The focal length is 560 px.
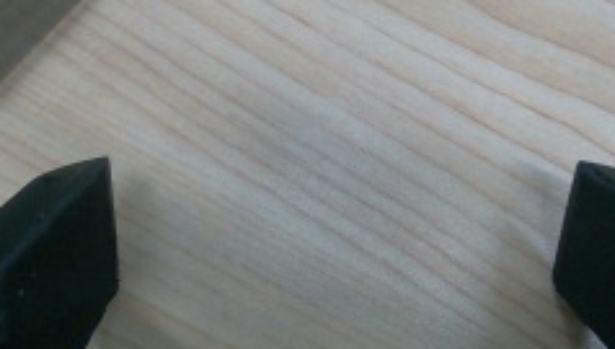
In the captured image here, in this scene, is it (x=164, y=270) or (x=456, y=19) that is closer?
(x=164, y=270)

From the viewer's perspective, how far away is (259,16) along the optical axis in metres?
0.129

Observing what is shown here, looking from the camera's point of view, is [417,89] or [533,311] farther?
[417,89]

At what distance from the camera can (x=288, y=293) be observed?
100mm

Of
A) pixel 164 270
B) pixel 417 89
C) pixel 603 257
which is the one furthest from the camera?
pixel 417 89

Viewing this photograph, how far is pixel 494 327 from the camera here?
99 millimetres

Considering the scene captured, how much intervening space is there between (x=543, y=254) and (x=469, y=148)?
0.025 m

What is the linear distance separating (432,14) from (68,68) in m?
0.083

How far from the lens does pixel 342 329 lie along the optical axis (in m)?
0.097

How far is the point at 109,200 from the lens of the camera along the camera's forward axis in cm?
8.6

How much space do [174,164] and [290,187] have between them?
24 millimetres

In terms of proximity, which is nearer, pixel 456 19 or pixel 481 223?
pixel 481 223

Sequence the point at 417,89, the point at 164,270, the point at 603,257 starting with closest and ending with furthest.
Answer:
the point at 603,257 < the point at 164,270 < the point at 417,89

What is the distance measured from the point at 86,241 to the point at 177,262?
0.084ft

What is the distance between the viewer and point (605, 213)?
0.263ft

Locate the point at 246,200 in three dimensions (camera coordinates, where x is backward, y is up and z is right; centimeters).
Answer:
(-10.8, -0.5, -1.2)

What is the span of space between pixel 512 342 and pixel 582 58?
0.219 ft

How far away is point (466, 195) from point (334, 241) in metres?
0.027

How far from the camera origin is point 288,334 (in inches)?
3.80

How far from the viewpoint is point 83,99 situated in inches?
4.60

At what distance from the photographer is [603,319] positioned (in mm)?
81

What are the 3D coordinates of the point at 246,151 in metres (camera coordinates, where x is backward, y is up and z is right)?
(-0.113, 0.005, -0.012)

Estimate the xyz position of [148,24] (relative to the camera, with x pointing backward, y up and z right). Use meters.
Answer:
(-0.127, 0.034, -0.037)
